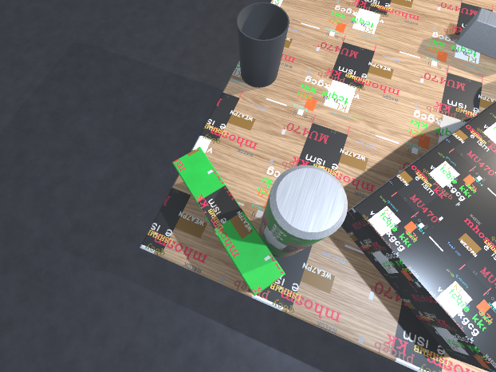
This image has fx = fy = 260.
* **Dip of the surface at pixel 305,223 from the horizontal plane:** 0 degrees
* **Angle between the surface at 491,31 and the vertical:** 0 degrees
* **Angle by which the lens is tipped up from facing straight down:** 20 degrees
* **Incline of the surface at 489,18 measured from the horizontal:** 0 degrees
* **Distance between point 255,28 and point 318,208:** 282 mm
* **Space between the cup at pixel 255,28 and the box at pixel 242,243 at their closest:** 142 mm
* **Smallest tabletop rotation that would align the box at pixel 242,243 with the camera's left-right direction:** 57 degrees
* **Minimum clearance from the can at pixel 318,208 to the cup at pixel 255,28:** 177 mm
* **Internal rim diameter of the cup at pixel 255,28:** 58 mm
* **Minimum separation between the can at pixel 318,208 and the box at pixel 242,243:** 6 mm
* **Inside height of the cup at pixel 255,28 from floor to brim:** 75 mm
